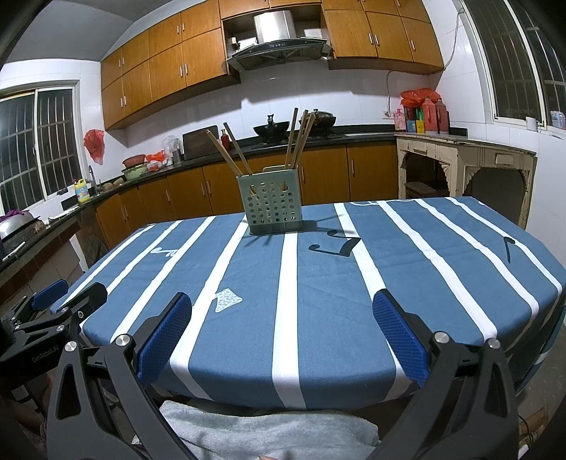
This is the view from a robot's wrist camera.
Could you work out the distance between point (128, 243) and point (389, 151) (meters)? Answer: 1.681
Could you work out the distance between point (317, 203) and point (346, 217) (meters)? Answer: 1.166
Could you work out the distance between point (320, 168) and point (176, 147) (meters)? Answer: 1.561
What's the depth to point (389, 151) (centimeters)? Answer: 143.3
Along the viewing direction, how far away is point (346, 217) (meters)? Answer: 0.528
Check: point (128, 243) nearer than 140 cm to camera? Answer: yep
